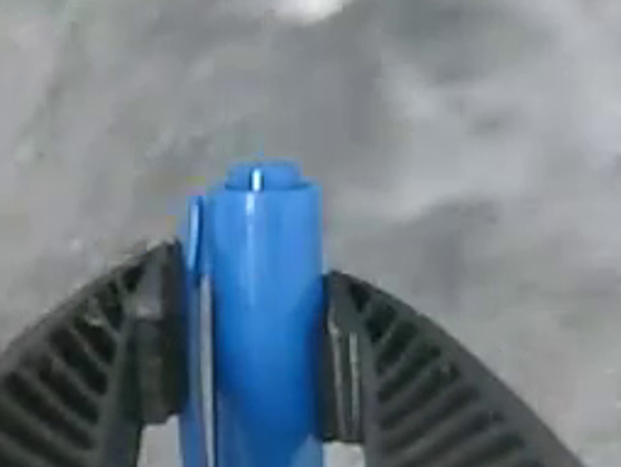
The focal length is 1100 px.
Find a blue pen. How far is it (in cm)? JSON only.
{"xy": [250, 238], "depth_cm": 12.2}
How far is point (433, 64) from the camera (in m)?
0.21
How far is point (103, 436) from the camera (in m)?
0.10
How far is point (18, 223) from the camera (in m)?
0.21
